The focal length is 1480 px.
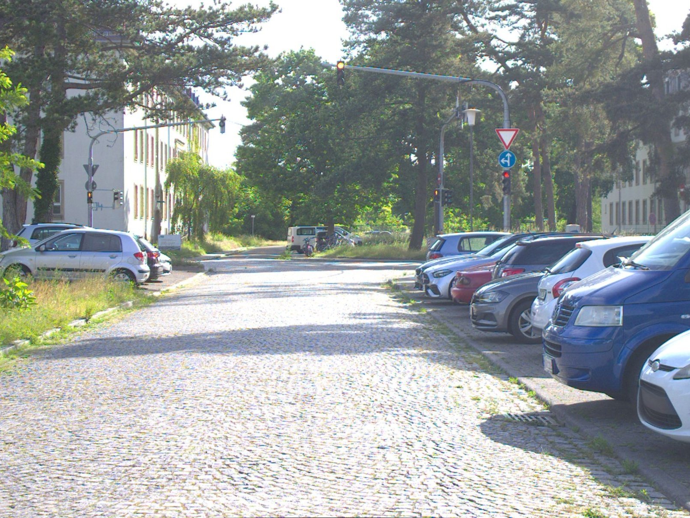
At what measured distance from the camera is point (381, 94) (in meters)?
78.0

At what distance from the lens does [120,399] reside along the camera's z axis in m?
13.2

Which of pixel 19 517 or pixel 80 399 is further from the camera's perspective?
pixel 80 399

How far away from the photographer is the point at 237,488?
346 inches

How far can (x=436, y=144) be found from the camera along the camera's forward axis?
76.2m

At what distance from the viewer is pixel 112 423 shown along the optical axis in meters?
11.5

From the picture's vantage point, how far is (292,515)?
808 cm

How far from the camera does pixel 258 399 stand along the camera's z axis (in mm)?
13206

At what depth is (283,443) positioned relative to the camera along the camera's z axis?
34.7ft

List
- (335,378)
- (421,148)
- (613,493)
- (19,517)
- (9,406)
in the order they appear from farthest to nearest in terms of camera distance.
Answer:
(421,148), (335,378), (9,406), (613,493), (19,517)

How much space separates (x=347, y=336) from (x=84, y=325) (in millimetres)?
4778

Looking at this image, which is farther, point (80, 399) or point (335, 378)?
point (335, 378)

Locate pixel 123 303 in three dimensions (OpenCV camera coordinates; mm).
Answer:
(-4339, 860, 28873)

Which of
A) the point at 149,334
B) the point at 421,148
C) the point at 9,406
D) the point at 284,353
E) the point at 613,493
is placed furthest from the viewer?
the point at 421,148

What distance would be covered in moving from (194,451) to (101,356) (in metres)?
7.89

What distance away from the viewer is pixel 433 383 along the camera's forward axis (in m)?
14.8

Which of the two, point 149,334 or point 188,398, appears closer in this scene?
point 188,398

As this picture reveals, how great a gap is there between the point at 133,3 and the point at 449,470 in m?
51.1

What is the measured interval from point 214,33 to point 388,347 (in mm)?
37750

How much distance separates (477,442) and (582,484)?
5.62 feet

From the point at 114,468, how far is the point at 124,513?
1.44 m

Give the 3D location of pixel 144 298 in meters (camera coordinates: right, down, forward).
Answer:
(-4.23, 0.83, 31.12)

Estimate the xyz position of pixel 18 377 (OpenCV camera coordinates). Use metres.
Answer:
(-3.44, 1.24, 15.52)
